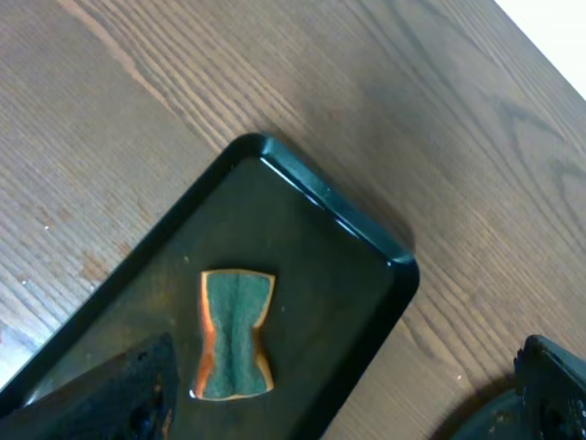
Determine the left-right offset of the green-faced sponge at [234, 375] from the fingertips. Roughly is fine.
8 cm left
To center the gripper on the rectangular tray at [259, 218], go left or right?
Left
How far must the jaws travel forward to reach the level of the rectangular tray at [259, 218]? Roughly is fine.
24 cm
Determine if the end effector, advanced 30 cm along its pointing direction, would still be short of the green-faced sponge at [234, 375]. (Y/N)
N
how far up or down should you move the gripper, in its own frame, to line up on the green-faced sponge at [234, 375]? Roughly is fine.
17 cm down
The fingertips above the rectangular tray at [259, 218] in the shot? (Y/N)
N
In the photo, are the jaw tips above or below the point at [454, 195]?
Below
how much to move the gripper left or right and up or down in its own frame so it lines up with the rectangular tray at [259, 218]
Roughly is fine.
7 cm left and 9 cm down
